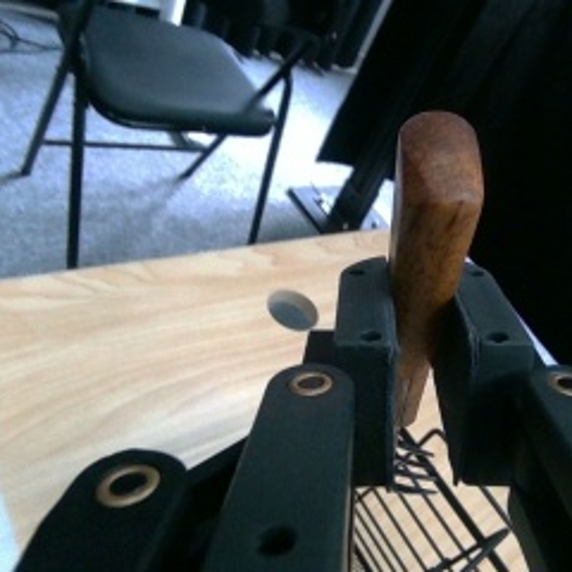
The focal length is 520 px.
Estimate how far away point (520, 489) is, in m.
0.076
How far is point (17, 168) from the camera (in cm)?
125.6
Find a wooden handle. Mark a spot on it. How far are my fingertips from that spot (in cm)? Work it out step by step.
Where the fingertips would meet: at (406, 320), depth ≈ 11.4 cm
Wooden handle: at (437, 196), depth ≈ 7.7 cm
Forward = object depth − fingertip depth = 7.7 − 11.4 = -3.7 cm
Right of the fingertips ≈ 0.2 cm
Down from the fingertips ≈ -2.1 cm
Distance = √(forward² + right² + down²) = √((-3.7)² + 0.2² + (-2.1)²) = 4.3 cm
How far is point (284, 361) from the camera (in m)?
0.439
